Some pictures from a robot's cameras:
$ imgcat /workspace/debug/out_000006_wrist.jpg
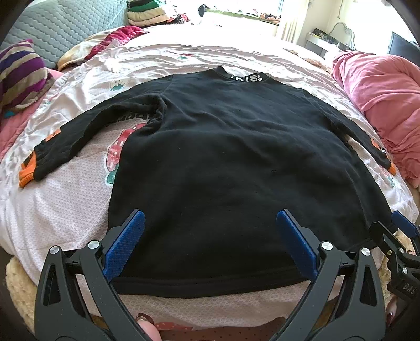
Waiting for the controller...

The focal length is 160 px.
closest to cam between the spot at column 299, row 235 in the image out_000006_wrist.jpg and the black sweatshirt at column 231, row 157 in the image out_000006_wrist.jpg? the spot at column 299, row 235 in the image out_000006_wrist.jpg
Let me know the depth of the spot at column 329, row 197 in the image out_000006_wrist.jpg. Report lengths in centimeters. 18.0 cm
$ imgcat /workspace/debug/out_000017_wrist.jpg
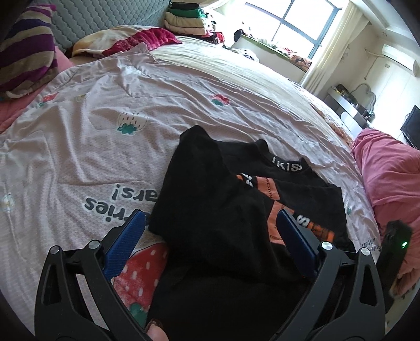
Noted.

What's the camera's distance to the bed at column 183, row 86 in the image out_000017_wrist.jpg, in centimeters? 41.1 cm
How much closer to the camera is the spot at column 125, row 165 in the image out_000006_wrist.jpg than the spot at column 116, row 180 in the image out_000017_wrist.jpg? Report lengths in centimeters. 3.5 cm
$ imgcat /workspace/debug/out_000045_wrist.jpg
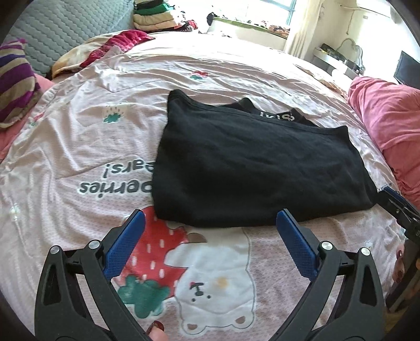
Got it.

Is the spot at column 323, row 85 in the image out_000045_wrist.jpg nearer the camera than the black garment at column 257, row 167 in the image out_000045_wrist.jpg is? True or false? false
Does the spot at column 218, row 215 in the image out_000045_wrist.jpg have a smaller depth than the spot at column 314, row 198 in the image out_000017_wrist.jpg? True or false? true
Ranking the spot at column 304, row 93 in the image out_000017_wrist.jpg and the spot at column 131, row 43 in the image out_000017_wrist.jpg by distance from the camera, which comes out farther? the spot at column 304, row 93 in the image out_000017_wrist.jpg
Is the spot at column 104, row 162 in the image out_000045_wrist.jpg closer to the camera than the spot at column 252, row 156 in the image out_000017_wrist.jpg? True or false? true
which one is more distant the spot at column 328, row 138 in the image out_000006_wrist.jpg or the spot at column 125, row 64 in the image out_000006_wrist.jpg the spot at column 125, row 64 in the image out_000006_wrist.jpg
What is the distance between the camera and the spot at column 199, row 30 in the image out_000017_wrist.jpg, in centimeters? 122.2 cm
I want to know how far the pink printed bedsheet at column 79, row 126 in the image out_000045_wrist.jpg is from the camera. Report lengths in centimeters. 23.6 cm
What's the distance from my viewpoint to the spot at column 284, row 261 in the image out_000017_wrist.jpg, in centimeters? 17.4 cm
